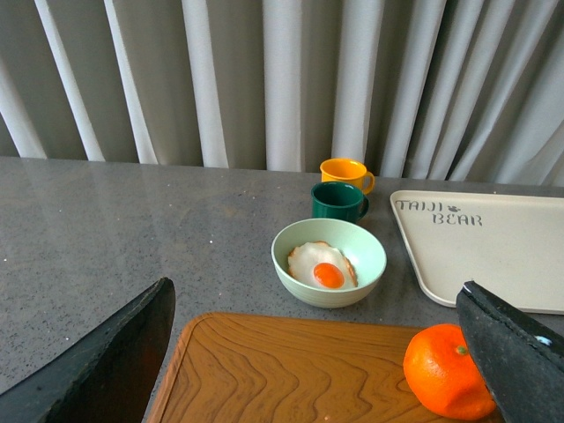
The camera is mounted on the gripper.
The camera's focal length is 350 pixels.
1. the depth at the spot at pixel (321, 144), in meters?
0.704
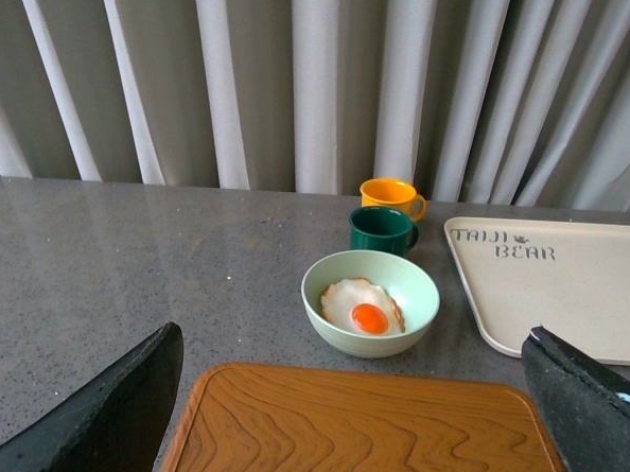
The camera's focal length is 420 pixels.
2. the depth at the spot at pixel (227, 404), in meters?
0.343
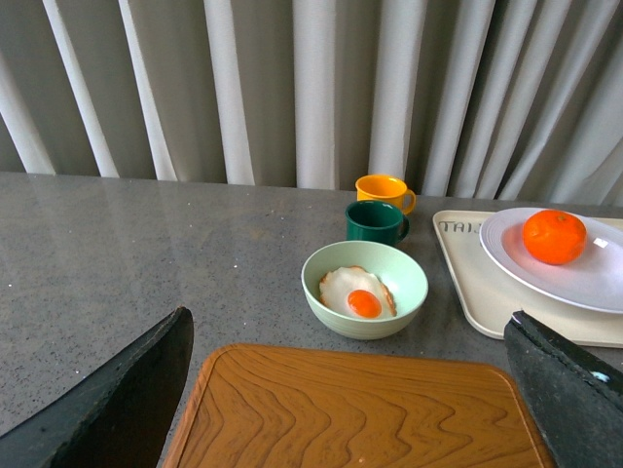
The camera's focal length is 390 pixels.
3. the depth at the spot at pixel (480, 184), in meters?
0.692
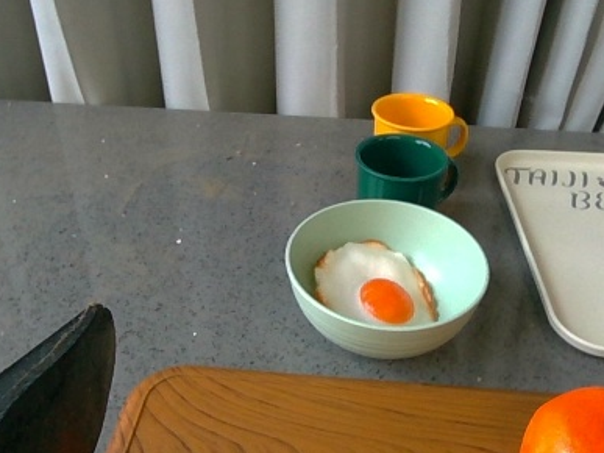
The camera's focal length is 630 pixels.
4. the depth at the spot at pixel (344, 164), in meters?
0.618
